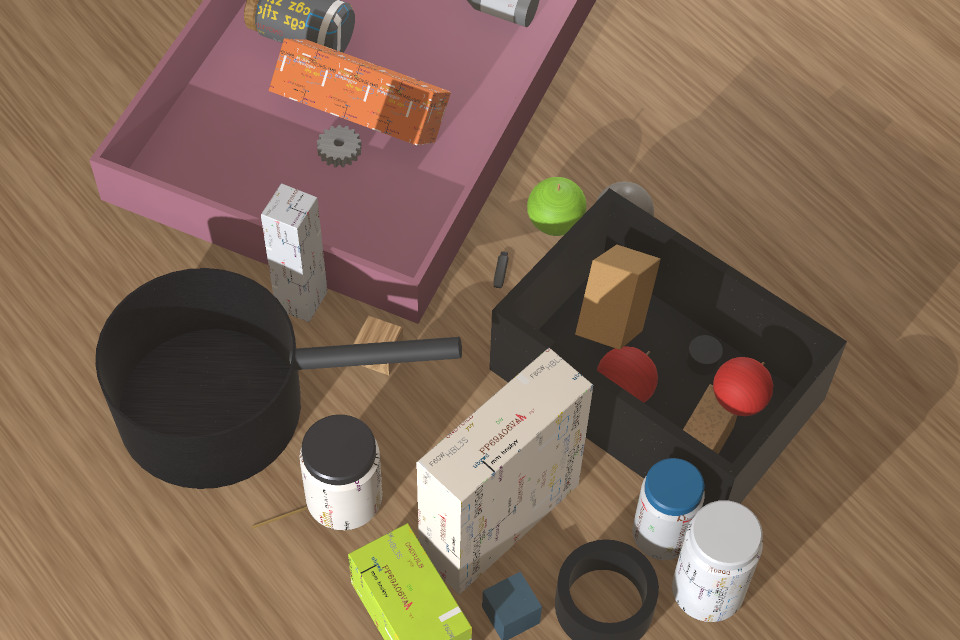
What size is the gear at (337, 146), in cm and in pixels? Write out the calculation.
True span ~ 5.1 cm
Opposite edges: (317, 146), (361, 146)
Apparent span = 361 - 317 = 44 px
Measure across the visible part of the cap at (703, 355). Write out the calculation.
True span ~ 4.2 cm
Opposite edges: (699, 374), (709, 336)
Apparent span = sqrt((709 - 699)**2 + (374 - 336)**2) = 39 px
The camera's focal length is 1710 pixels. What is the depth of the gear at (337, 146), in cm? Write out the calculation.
Distance from the camera = focal length * true span / apparent span = 1710 * 5.1 / 44 = 198.2 cm
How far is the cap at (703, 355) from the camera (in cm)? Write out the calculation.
Distance from the camera = focal length * true span / apparent span = 1710 * 4.2 / 39 = 184.2 cm
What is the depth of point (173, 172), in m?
1.97
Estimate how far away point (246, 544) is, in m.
1.73
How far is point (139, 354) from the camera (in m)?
1.82
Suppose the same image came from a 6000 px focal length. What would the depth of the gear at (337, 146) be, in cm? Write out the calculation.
Distance from the camera = focal length * true span / apparent span = 6000 * 5.1 / 44 = 695.5 cm
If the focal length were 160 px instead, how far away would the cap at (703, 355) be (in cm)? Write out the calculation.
Distance from the camera = focal length * true span / apparent span = 160 * 4.2 / 39 = 17.2 cm
